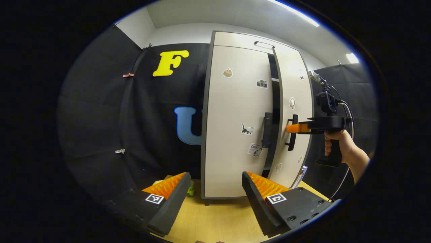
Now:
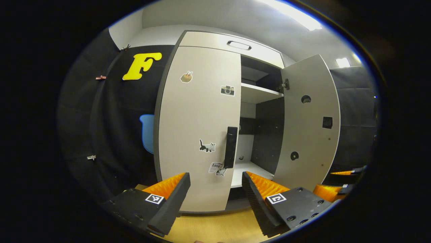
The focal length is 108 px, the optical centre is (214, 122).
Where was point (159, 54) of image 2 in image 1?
[186, 51]
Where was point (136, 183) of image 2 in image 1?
[166, 174]
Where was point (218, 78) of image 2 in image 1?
[253, 74]
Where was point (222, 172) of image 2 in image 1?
[258, 153]
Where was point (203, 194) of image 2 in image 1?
[240, 176]
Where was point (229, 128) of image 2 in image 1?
[266, 113]
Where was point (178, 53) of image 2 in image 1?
[215, 52]
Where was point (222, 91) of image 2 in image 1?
[257, 84]
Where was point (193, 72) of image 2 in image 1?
[233, 68]
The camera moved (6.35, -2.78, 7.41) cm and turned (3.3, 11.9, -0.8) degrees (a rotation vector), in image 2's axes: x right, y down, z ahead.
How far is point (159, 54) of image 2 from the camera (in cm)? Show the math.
Match in image 1: (186, 51)
Lens distortion: too large to triangulate
Depth ≈ 62.0 cm
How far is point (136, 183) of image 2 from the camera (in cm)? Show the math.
Match in image 1: (166, 174)
Lens distortion: too large to triangulate
Depth ≈ 55.4 cm
